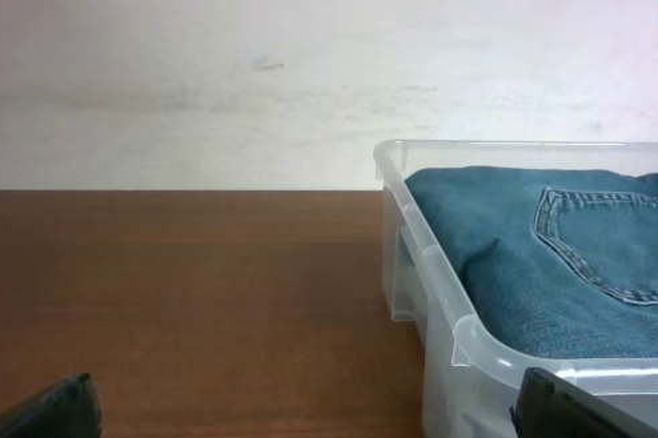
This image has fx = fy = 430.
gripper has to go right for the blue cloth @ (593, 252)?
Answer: yes
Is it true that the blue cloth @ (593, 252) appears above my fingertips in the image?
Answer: yes
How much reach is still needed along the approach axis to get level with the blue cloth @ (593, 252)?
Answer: about 7.4 in
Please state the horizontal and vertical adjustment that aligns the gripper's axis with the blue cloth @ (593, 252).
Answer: right by 7.5 in, down by 2.5 in
